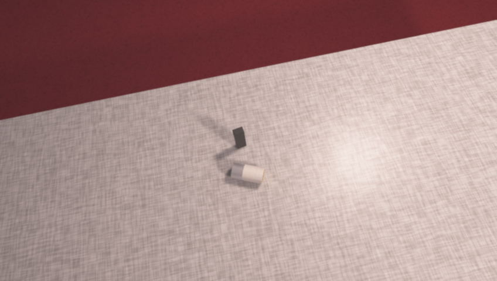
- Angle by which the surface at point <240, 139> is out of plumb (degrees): 0
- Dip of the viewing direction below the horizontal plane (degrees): 66
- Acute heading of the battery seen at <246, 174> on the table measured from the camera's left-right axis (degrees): 12
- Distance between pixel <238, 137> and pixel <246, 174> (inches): 2
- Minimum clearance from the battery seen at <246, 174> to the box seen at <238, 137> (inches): 1
